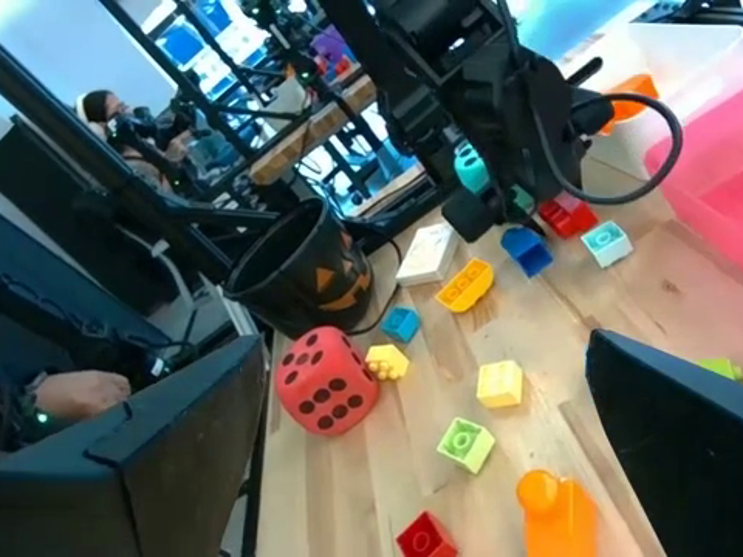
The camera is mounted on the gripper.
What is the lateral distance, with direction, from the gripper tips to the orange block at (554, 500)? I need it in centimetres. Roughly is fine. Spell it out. nine centimetres to the right
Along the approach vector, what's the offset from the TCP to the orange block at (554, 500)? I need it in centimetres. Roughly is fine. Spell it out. thirteen centimetres
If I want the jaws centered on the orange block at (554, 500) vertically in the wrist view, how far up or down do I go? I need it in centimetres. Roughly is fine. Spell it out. seventeen centimetres down
